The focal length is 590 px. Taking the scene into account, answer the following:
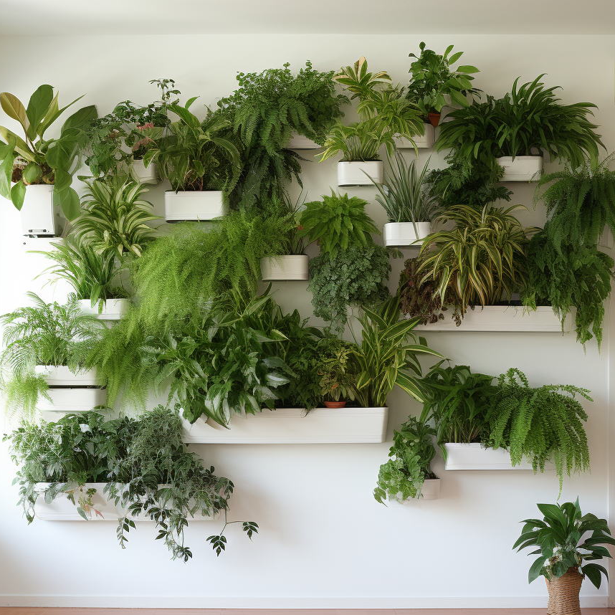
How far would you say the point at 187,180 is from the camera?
3.17m

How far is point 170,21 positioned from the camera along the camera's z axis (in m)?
3.19

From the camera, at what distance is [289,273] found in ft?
10.3

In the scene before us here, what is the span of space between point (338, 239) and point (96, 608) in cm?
240

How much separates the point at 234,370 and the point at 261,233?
2.39ft

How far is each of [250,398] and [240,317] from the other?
415 mm

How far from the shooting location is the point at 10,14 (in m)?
3.08

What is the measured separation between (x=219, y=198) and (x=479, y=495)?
7.07 feet

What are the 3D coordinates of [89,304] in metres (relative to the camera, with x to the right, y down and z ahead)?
(-1.16, -0.01, 3.12)

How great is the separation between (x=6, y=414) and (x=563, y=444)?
286 cm

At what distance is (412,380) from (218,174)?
153 cm

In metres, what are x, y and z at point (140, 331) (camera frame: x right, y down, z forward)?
(-0.89, 0.13, 3.10)

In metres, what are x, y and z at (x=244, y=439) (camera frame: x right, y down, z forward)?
(-0.34, 0.70, 3.12)

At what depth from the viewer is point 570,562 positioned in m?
2.96

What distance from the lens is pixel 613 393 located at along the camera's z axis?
10.9 feet

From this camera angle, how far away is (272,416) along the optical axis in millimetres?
3085

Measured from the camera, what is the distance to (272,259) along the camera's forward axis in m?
3.13

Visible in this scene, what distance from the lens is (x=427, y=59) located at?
315 centimetres
